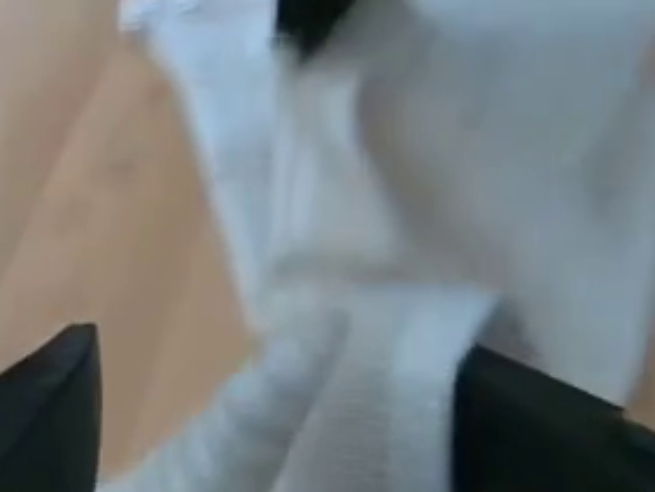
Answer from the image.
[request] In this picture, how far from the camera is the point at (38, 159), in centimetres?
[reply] 39 centimetres
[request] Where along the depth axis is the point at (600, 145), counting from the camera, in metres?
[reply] 0.32 metres
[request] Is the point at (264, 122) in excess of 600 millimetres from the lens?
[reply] no
